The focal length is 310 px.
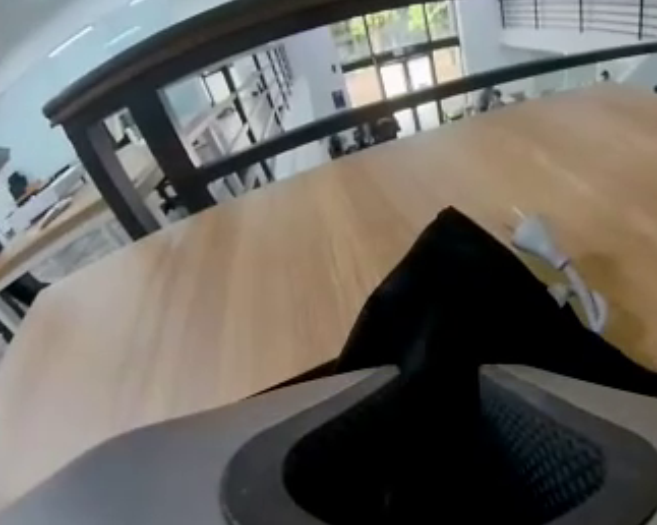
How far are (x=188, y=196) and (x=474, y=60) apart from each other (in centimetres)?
739.0

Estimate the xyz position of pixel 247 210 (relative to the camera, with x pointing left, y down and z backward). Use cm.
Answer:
(10.7, -6.5, -41.2)

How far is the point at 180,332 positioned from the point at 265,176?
5.430 ft

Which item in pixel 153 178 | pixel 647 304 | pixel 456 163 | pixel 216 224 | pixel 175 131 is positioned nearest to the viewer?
pixel 647 304

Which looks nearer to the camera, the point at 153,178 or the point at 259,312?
the point at 259,312

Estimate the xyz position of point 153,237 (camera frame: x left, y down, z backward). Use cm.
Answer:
(26.4, -3.1, -46.8)

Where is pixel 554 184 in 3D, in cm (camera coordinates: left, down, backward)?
(-21.4, -7.3, -23.6)

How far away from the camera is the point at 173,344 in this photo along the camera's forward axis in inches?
10.80

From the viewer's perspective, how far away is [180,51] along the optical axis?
0.393 m

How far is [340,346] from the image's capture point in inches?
8.20

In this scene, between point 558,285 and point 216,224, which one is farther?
point 216,224

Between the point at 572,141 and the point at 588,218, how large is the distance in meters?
0.161

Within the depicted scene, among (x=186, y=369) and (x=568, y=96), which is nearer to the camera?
(x=186, y=369)

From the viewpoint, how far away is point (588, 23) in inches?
126.02

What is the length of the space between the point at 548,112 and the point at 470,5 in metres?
7.136

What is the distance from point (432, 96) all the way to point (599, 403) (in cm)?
55.9

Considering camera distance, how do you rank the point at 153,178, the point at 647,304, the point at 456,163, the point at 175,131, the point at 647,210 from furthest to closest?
the point at 153,178, the point at 175,131, the point at 456,163, the point at 647,210, the point at 647,304

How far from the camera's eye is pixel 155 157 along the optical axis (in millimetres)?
520

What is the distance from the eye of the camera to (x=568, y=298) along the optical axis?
15.4cm

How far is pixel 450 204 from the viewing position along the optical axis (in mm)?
274

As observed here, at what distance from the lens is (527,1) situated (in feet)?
13.121

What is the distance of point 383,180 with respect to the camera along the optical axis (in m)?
0.352

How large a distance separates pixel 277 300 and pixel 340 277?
0.183 ft
